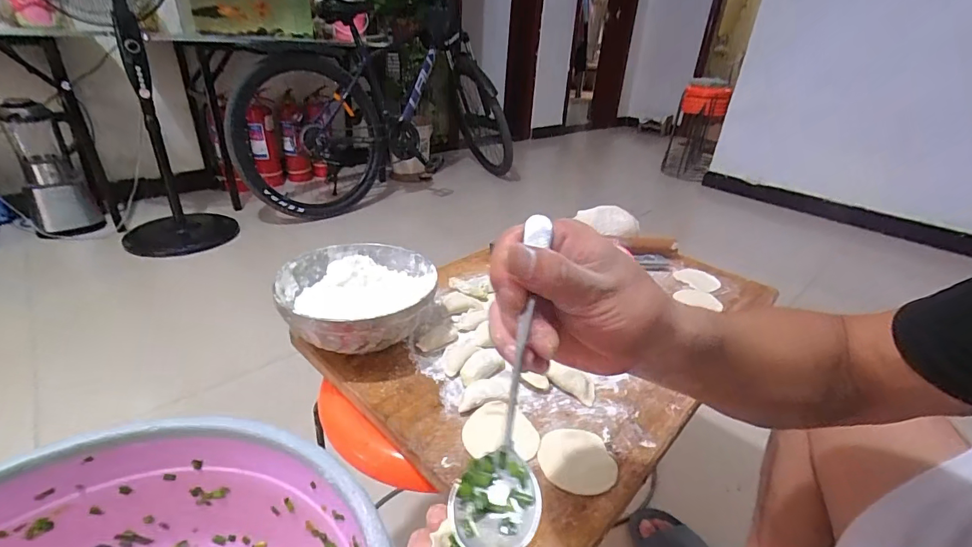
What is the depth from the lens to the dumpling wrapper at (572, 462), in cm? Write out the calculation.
Opposite edges: (537, 462), (616, 462)
Real size parallel to the image plane: about 6.8 cm
Size in pixels = 616 - 537 = 79 px
Focal length: about 440 px
Distance = focal length * real size / size in pixels = 440 * 6.8 / 79 = 37.9 cm
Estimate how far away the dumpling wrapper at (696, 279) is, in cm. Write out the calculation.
Opposite edges: (672, 272), (721, 285)
Real size parallel to the image plane: about 7.9 cm
Size in pixels = sqrt((721 - 672)^2 + (285 - 272)^2) = 51 px
Distance = focal length * real size / size in pixels = 440 * 7.9 / 51 = 68.2 cm
